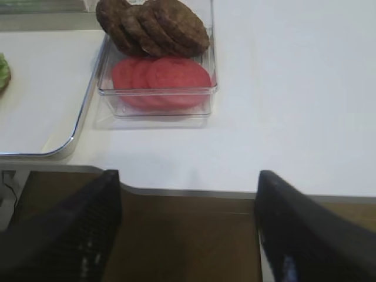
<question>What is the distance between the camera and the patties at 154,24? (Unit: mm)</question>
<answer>350 millimetres from the camera.</answer>
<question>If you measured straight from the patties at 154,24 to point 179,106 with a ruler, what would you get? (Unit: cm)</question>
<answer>~11 centimetres</answer>
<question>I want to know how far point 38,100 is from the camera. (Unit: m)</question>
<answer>Roughly 0.37 metres.</answer>
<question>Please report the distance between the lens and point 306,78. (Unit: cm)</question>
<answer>37 centimetres, roughly.</answer>
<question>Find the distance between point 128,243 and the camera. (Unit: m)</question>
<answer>1.00 metres from the camera.</answer>
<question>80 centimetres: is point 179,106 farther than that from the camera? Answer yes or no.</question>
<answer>No</answer>
